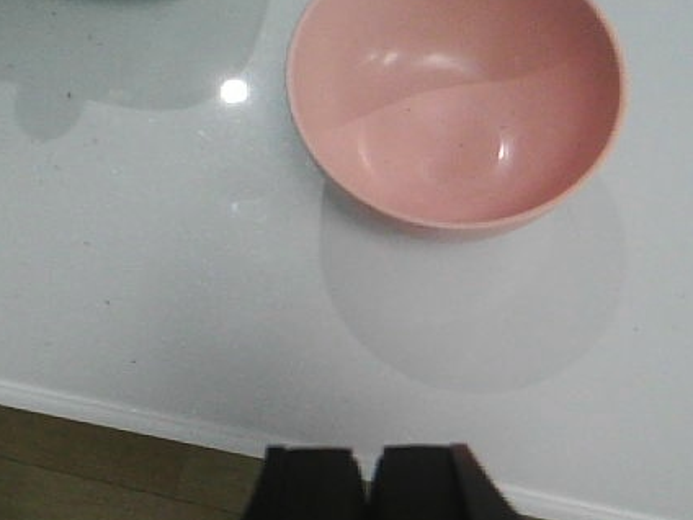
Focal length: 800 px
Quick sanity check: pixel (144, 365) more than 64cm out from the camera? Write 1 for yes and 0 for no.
0
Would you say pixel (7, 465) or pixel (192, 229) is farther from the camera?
pixel (7, 465)
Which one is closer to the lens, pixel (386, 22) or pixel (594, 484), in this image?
pixel (594, 484)
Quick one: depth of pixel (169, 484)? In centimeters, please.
109.1cm
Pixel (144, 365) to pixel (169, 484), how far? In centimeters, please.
80.8cm
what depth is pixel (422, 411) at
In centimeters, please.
33.6cm
